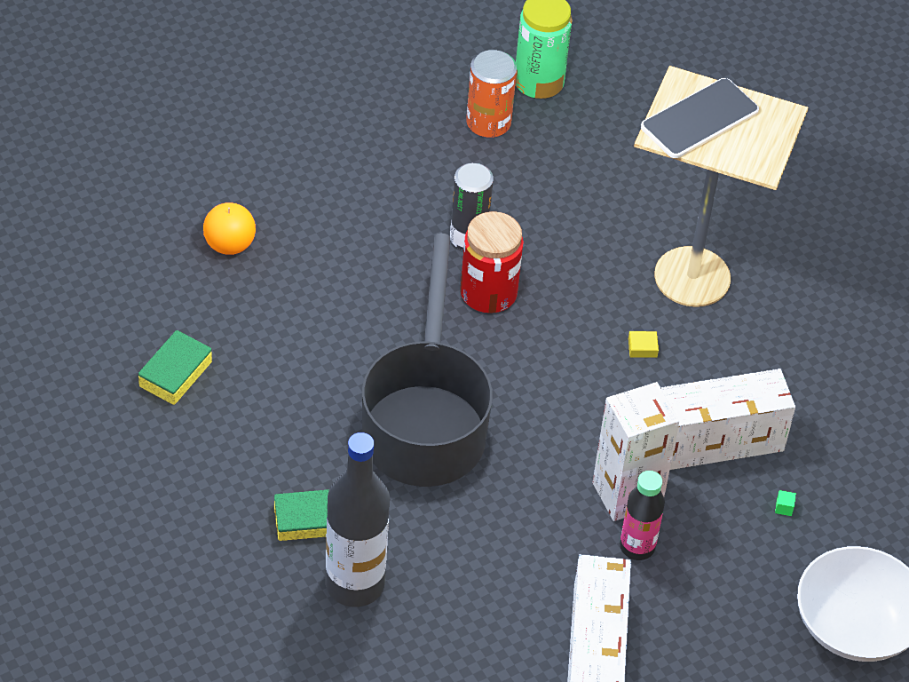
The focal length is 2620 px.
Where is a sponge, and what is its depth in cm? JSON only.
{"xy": [175, 367], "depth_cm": 349.2}
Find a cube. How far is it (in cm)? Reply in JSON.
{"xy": [785, 503], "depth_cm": 341.8}
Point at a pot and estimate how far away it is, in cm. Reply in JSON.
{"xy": [427, 400], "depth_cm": 351.3}
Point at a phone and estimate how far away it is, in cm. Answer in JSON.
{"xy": [699, 117], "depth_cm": 342.2}
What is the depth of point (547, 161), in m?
3.797
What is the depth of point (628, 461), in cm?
330.9
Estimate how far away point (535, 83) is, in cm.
384.1
